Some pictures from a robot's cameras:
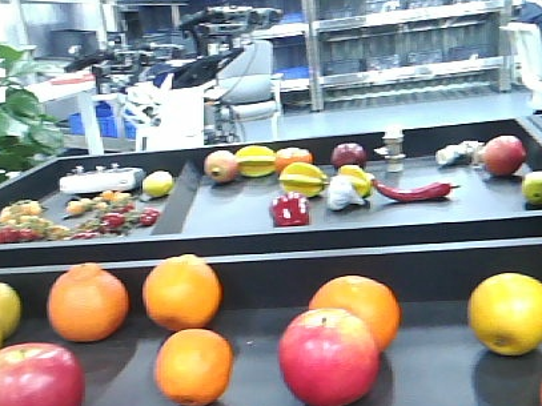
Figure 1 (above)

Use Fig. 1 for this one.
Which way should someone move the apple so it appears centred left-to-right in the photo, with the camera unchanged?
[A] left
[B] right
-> B
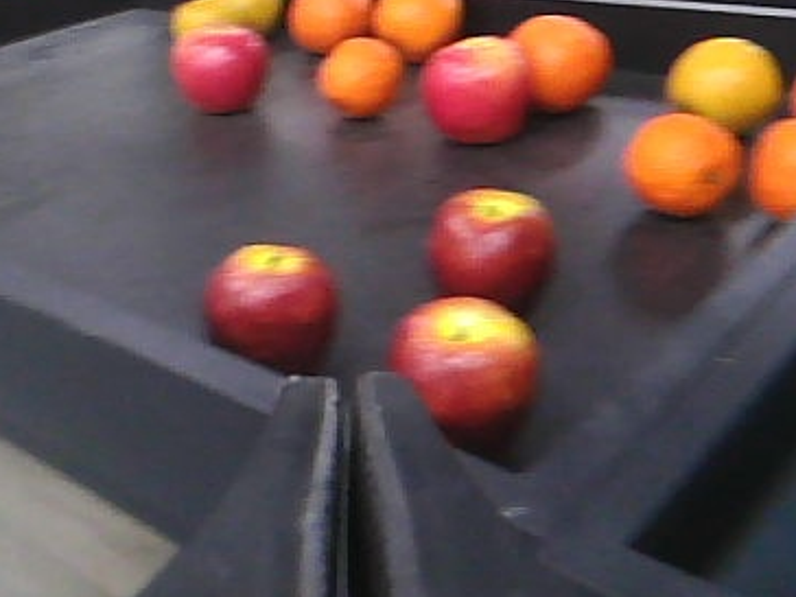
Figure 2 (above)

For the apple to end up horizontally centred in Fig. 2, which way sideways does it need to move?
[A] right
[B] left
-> A
